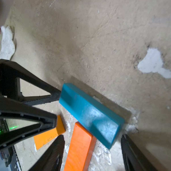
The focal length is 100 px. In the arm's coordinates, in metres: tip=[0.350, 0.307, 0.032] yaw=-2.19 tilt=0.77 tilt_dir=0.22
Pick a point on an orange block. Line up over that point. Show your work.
Orange block: pixel (78, 147)
Spot straight below the gripper: (96, 136)
Gap right in the image ~ -0.027 m
Gap up in the image ~ -0.021 m
Image right, in the arm's axes = (cos(yaw), sin(yaw)) = (cos(-2.19), sin(-2.19)) = (-0.580, -0.814)
Image up, in the arm's axes = (-sin(yaw), cos(yaw)) = (0.814, -0.580)
Move = gap right * image right + gap up * image up = -0.027 * (-0.580, -0.814) + (-0.021) * (0.814, -0.580) = (-0.001, 0.034) m
Target = tip + move = (0.350, 0.307) + (-0.001, 0.034) = (0.349, 0.341) m
Length of the move = sqrt((-0.001)**2 + 0.034**2) = 0.034 m
Lined up already (within 0.02 m)? 0.034 >= 0.02, so no
